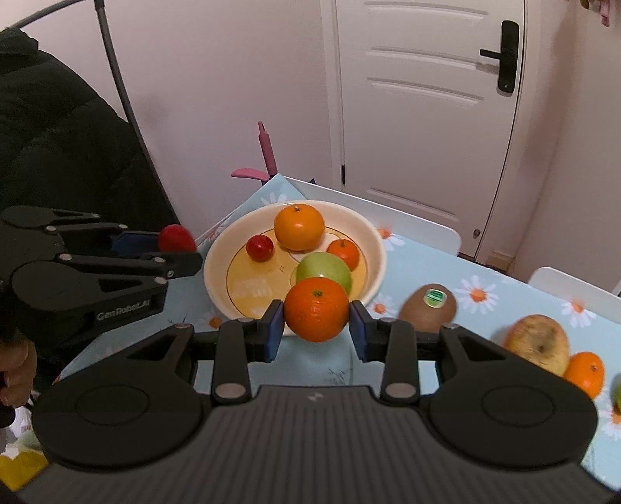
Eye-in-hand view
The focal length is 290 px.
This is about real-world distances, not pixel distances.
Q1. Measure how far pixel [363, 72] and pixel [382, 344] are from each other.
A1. About 123.9 cm

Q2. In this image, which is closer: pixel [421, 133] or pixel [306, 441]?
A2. Pixel [306, 441]

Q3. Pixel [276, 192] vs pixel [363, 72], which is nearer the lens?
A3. Pixel [276, 192]

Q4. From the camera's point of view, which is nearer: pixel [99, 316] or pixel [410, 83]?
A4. Pixel [99, 316]

